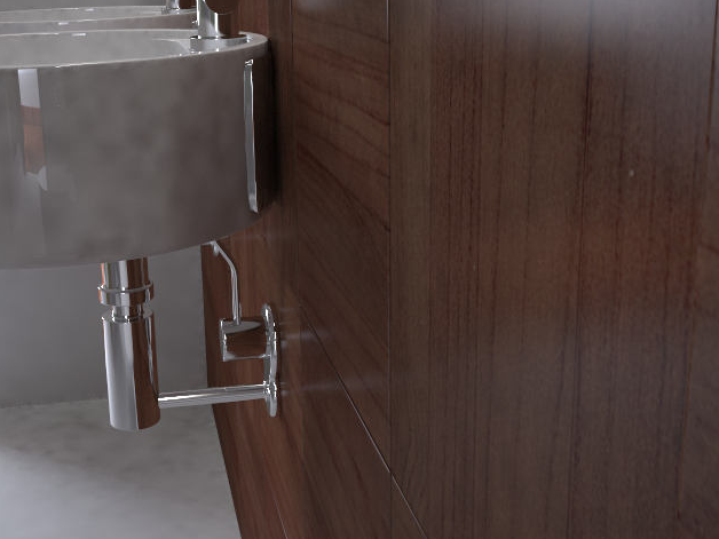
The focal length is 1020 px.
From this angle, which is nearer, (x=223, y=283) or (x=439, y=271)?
(x=439, y=271)

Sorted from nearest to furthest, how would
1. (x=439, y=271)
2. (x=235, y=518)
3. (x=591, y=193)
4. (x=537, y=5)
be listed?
(x=591, y=193) < (x=537, y=5) < (x=439, y=271) < (x=235, y=518)

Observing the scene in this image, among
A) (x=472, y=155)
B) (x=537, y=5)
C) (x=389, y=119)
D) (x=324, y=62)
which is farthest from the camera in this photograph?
(x=324, y=62)

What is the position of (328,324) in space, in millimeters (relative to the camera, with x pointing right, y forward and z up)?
(-25, 799, -43)

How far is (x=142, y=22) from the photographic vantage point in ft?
4.61

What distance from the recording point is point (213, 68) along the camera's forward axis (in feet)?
2.81

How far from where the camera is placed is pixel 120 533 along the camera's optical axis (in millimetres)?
1726

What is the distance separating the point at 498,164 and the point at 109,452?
1733 millimetres

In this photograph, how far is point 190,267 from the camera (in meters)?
2.20

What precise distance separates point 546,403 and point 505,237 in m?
0.07

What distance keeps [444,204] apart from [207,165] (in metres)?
0.43

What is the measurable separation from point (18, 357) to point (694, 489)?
2.06m

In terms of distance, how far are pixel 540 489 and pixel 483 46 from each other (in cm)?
18

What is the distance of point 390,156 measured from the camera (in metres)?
0.57

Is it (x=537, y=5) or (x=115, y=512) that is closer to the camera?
(x=537, y=5)

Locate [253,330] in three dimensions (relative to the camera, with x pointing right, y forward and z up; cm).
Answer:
(-11, 108, -6)

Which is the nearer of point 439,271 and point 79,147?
point 439,271

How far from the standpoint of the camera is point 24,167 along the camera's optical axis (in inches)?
31.2

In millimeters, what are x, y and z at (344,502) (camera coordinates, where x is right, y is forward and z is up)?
(-13, 792, -179)

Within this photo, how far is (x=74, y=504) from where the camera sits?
182 centimetres

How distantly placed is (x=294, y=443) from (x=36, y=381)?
52.6 inches

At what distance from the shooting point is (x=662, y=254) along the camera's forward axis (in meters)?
0.29

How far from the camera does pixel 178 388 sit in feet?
7.46
